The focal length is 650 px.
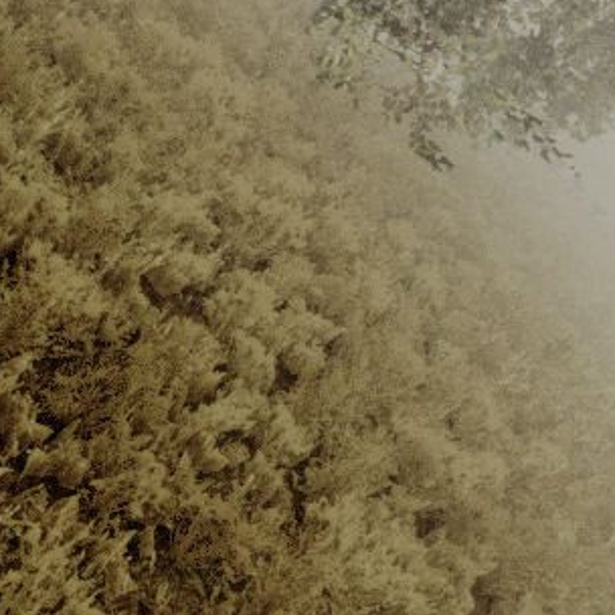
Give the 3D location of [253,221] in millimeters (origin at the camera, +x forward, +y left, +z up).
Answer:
(6358, 511, 876)

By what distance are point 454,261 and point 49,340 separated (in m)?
7.50

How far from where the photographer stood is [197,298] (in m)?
5.38

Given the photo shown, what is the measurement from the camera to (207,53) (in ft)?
23.8

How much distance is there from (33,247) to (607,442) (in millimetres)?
8387

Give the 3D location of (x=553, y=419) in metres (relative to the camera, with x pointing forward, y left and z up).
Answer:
(7.47, -2.84, -1.25)

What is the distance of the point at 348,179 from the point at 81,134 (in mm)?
4487

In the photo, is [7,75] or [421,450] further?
[421,450]

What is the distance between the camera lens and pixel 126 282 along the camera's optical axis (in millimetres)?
4629

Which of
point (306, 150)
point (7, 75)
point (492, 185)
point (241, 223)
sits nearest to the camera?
point (7, 75)

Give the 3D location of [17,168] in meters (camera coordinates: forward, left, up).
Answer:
(4.29, 1.89, 0.93)

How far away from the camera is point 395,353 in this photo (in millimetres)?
5690

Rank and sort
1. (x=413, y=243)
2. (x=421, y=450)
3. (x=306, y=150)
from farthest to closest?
(x=413, y=243) → (x=306, y=150) → (x=421, y=450)

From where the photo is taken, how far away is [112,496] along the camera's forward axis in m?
3.72

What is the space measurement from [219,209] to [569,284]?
38.1ft

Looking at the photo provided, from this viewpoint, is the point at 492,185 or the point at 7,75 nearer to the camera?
the point at 7,75

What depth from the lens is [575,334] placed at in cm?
1195

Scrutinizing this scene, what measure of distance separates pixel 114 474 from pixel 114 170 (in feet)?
8.54

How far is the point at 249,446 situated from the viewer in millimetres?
4755

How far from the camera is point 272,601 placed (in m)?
3.76

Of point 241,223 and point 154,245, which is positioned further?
point 241,223

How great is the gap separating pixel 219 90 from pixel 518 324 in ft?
17.8

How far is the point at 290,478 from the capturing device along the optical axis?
4842mm
